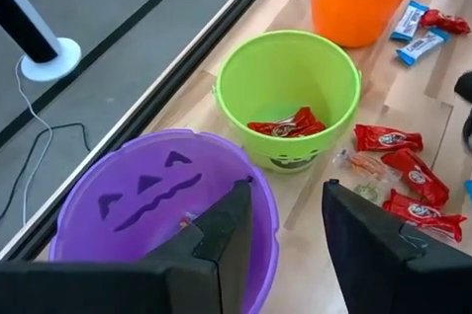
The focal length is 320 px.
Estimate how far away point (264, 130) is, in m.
0.412
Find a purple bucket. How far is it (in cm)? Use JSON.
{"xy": [187, 161], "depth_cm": 32.1}
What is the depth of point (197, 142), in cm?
29.3
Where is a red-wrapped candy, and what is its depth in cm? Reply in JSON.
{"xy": [418, 213], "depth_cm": 35.9}
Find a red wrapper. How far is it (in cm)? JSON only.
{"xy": [402, 160], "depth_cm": 39.2}
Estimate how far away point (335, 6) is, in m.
0.423
